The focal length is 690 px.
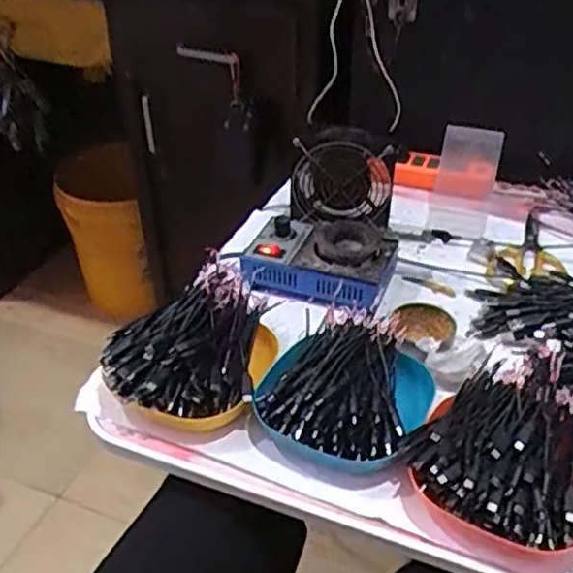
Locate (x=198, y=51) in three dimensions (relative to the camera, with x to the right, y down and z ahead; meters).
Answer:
(-0.123, -0.327, 0.985)

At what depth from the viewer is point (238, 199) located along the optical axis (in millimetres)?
1370

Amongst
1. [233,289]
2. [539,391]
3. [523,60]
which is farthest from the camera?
[523,60]

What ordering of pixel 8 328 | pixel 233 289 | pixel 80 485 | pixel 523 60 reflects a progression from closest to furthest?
pixel 233 289, pixel 523 60, pixel 80 485, pixel 8 328

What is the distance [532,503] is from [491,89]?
59.0 centimetres

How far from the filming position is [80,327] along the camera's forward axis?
1462 millimetres

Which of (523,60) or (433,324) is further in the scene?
(523,60)

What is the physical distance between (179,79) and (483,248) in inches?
21.73

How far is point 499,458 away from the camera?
493 millimetres

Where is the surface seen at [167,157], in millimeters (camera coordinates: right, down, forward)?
(-210, -227, 1239)

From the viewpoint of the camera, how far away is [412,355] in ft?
2.089

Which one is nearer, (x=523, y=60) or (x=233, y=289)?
(x=233, y=289)

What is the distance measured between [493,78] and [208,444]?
1.961 ft

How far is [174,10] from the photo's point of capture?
909 mm

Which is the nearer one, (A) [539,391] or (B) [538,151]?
(A) [539,391]

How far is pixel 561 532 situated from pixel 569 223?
0.476 metres

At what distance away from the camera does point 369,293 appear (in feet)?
2.233

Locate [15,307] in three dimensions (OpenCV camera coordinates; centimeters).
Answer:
(-58.0, 4.6, 150.9)

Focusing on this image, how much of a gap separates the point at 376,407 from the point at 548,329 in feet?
0.676

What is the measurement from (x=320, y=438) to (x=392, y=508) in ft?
0.253

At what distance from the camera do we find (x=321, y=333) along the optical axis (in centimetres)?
63.4

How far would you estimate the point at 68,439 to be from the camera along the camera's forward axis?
122.4cm

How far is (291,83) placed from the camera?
1009 mm
